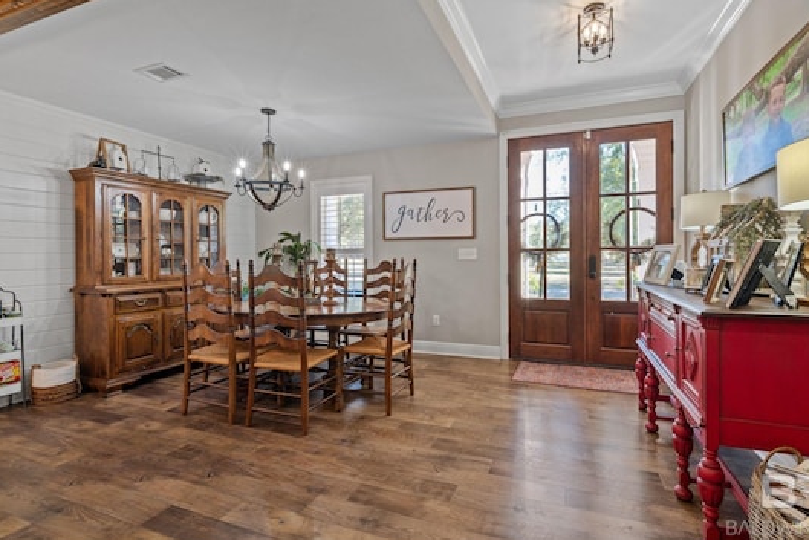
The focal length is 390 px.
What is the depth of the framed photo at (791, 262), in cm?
146.1
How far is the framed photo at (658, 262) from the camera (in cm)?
254.7
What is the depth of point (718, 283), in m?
1.51
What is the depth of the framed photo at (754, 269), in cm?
137.3
